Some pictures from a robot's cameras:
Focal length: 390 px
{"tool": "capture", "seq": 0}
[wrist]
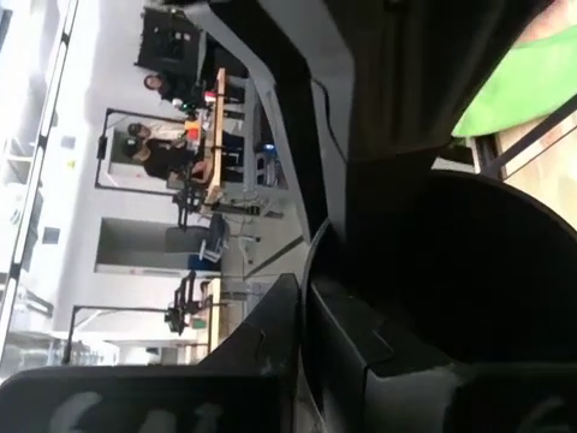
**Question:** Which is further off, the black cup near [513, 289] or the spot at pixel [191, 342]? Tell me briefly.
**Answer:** Looks like the spot at pixel [191, 342].

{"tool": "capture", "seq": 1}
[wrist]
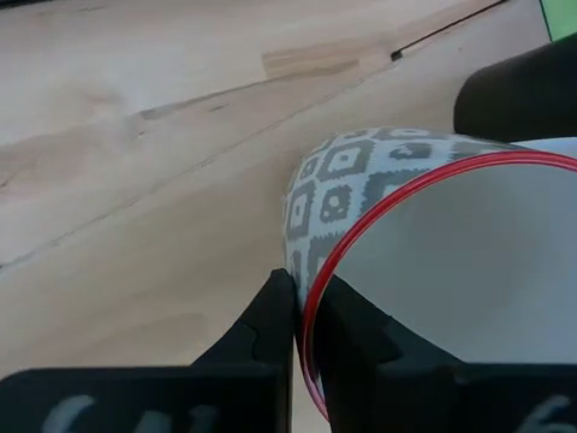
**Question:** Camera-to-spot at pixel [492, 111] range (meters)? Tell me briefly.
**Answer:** Looks like 0.21 meters.

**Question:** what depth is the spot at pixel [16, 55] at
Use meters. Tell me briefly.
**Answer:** Looks like 0.28 meters.

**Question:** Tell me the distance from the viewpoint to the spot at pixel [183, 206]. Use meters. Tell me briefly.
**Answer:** Close to 0.19 meters.

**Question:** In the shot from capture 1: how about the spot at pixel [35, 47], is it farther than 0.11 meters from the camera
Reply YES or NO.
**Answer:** YES

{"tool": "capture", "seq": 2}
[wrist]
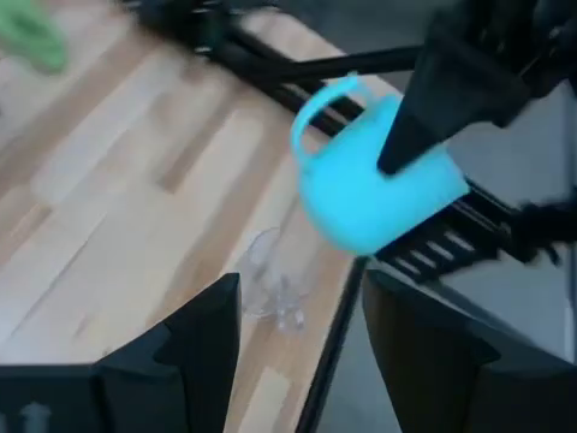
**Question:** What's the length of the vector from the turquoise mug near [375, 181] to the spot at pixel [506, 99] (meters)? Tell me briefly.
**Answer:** Straight line: 0.08 meters.

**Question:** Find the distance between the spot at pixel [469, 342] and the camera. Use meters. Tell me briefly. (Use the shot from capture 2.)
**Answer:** Approximately 0.07 meters.

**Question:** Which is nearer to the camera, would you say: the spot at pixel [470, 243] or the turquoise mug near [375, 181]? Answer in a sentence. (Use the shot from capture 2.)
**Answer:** The turquoise mug near [375, 181] is closer to the camera.

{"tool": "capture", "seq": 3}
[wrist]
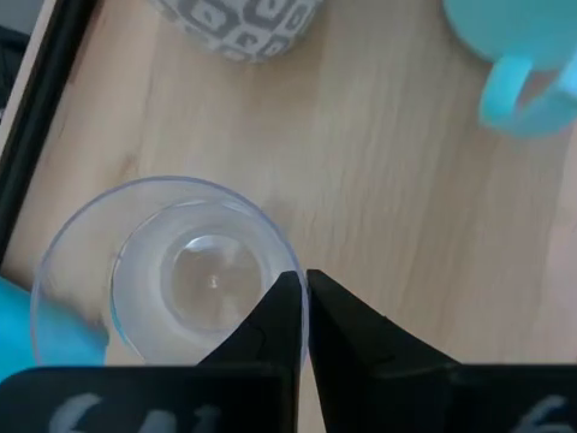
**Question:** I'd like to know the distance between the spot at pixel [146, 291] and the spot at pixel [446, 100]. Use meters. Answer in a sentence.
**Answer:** They're about 0.15 meters apart.

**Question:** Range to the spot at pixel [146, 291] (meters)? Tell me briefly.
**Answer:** Approximately 0.13 meters.

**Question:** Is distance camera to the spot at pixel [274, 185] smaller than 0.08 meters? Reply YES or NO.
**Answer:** NO

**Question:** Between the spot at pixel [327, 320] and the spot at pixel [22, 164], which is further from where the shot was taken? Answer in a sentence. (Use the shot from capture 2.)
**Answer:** The spot at pixel [327, 320] sits farther back.

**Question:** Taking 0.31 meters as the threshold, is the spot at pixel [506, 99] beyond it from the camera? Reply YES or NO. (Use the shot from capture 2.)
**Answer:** NO

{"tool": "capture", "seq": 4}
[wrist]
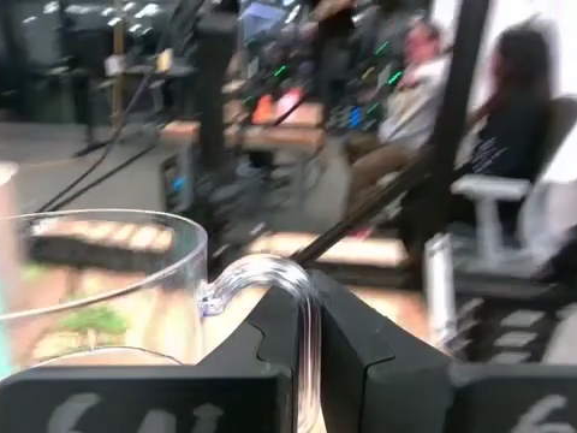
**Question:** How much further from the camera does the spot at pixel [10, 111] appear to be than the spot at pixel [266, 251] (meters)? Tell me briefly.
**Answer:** Around 3.68 meters, I think.

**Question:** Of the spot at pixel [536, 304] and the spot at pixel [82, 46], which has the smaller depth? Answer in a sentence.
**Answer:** That would be the spot at pixel [536, 304].

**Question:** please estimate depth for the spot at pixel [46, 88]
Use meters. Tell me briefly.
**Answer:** Roughly 4.32 meters from the viewpoint.

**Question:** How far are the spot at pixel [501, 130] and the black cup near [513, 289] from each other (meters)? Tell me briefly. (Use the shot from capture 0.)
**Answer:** Straight line: 0.54 meters.

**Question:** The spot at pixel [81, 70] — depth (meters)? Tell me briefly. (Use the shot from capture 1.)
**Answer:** 0.30 meters.

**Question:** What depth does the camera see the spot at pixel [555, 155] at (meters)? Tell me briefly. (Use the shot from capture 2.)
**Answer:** Looks like 2.37 meters.

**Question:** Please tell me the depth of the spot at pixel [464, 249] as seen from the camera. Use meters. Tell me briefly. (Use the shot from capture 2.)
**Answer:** Estimated at 0.64 meters.

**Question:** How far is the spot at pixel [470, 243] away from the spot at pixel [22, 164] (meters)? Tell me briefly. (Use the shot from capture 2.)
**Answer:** 0.62 meters or so.

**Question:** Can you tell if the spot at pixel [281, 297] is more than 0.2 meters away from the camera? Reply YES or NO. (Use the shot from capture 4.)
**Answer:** NO

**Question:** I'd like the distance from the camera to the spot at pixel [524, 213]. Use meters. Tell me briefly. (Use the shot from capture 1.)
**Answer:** Somewhere near 0.12 meters.

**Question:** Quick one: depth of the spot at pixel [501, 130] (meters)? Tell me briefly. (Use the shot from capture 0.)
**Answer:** Around 0.59 meters.

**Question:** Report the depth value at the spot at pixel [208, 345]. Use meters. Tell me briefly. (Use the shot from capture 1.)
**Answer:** Close to 0.20 meters.

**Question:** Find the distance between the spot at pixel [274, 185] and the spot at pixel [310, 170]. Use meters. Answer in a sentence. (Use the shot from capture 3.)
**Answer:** It comes to 0.02 meters.

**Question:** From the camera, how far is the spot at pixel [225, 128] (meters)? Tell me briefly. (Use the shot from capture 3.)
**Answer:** Looks like 0.18 meters.

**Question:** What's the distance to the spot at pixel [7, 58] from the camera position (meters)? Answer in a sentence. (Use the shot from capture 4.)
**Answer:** The depth is 4.19 meters.

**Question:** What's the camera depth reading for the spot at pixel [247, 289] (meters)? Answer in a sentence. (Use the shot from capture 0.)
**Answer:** Its depth is about 3.07 meters.

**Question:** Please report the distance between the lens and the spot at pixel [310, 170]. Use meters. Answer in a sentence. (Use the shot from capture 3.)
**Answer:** The spot at pixel [310, 170] sits about 0.18 meters away.

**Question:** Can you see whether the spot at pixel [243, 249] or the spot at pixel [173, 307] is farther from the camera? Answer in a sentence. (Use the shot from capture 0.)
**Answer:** It would be the spot at pixel [243, 249].

